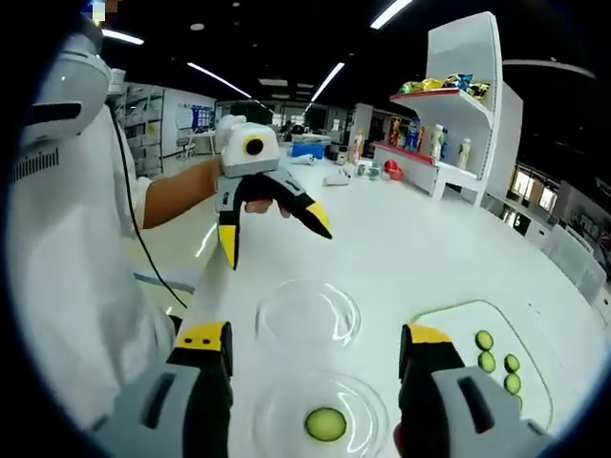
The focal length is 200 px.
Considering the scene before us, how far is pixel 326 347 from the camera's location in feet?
0.58

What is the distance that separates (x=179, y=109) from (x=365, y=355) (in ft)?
22.69

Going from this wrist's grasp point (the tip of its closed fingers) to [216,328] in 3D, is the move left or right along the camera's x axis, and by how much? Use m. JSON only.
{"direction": "left", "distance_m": 0.064}

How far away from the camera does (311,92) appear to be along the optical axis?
17.913 ft

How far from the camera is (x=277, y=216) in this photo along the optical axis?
1.411 ft

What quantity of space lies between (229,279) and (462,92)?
3.459ft

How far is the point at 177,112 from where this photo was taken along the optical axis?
4.11 metres

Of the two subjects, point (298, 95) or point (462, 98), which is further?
point (298, 95)

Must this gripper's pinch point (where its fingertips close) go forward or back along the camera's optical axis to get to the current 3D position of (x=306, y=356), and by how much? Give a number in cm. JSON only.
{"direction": "forward", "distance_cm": 3.9}

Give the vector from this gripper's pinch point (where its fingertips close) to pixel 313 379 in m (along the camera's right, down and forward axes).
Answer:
(-0.016, 0.080, 0.017)

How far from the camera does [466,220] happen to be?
1.937ft

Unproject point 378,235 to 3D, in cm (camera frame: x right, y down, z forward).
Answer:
(12.5, 1.1, 40.7)

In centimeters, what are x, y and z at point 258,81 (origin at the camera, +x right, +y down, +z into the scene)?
(-187.7, -462.5, 481.9)

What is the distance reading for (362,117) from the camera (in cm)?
595.8

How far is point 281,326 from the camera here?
194mm

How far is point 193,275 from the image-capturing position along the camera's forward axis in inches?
14.25

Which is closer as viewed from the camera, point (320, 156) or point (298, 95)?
point (320, 156)

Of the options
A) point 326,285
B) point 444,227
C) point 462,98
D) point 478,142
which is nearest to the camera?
point 326,285

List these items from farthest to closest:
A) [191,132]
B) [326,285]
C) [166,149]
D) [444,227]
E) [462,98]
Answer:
1. [191,132]
2. [166,149]
3. [462,98]
4. [444,227]
5. [326,285]

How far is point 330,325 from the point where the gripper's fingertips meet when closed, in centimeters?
9.1

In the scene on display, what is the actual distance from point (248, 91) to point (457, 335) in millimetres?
7347

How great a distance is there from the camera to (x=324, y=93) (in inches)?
216.46

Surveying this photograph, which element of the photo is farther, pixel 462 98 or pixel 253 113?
pixel 253 113

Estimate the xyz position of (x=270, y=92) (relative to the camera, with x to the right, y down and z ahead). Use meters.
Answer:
(-1.574, -4.541, 5.370)

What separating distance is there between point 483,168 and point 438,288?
0.92m

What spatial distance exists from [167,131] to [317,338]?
6.50 m

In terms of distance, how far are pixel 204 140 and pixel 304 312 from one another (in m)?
6.85
